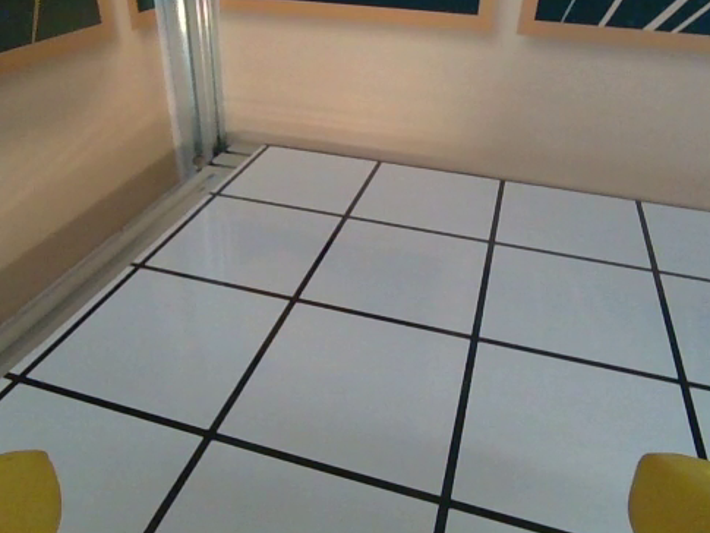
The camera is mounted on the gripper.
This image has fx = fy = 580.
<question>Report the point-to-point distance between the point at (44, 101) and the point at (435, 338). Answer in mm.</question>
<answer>287</answer>
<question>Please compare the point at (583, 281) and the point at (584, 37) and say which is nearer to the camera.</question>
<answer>point at (583, 281)</answer>
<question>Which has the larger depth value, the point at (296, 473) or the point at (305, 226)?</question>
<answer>point at (305, 226)</answer>
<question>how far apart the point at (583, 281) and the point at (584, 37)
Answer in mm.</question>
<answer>197</answer>
